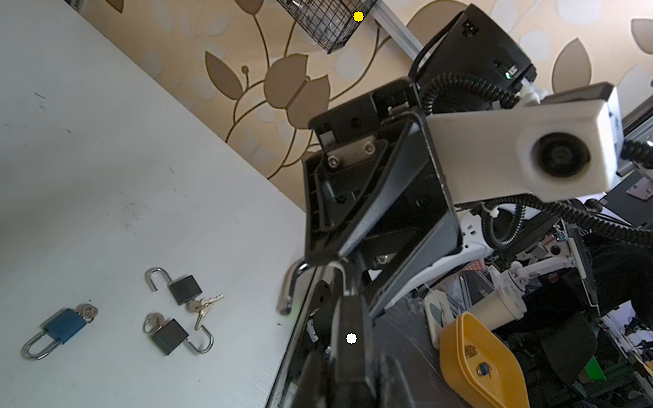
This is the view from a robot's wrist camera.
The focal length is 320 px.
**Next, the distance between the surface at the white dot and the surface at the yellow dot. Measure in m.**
The distance from the surface at the white dot to the surface at the yellow dot is 0.597 m.

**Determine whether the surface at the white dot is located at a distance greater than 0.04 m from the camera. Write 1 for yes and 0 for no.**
1

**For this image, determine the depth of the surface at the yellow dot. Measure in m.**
The depth of the surface at the yellow dot is 0.568 m.

